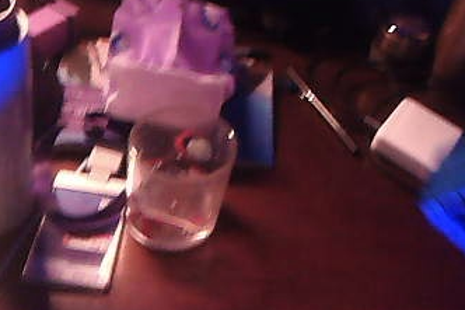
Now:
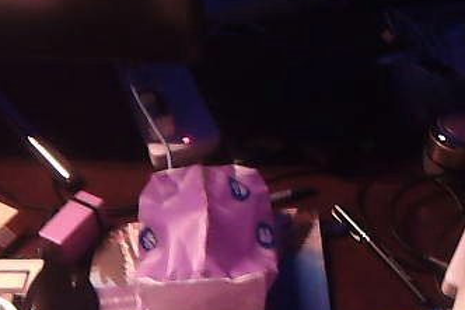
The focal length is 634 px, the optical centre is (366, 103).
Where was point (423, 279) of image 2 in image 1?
[356, 134]
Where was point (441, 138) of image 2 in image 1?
[391, 29]
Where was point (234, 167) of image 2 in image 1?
[206, 5]
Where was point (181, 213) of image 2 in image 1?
[155, 23]
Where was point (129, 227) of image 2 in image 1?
[98, 43]
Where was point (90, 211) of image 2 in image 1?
[64, 19]
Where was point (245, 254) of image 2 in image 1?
[209, 70]
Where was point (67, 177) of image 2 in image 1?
out of view
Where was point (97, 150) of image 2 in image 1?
out of view
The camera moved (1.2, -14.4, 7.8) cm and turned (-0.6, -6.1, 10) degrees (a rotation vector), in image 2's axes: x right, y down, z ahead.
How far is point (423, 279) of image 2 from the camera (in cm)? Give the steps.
In image 1: (356, 134)
Lens distortion: small
With the camera's turn undone = (356, 134) rotated by (0.6, 6.1, -10) degrees = (428, 123)
Shift in y = 123 - 279 = -156 px
Pixels from centre = 123 - 103 = 20 px
Depth = (focal length * move down - pixels from centre * move ahead) / shift = (634 * (-14.4) - 20 * 7.8) / (-156) = (-9129.6 - 156) / (-156) = -9285.6 / (-156) = 59.5 cm
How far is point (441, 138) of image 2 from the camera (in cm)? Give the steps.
In image 1: (391, 29)
Lens distortion: small
With the camera's turn undone = (391, 29) rotated by (0.6, 6.1, -10) degrees = (445, 12)
Shift in y = 12 - 138 = -126 px
Pixels from centre = 12 - 103 = -91 px
Depth = (focal length * move down - pixels from centre * move ahead) / shift = (634 * (-14.4) - (-91) * 7.8) / (-126) = (-9129.6 - (-709.8)) / (-126) = -8419.8 / (-126) = 66.8 cm
